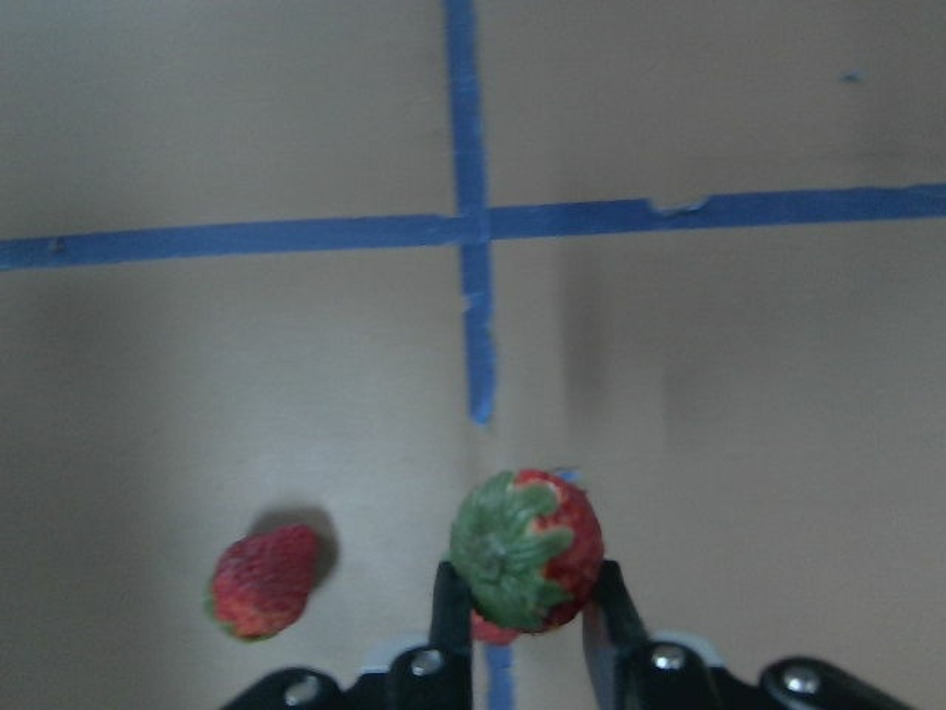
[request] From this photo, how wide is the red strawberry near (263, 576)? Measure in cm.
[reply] 3.1 cm.
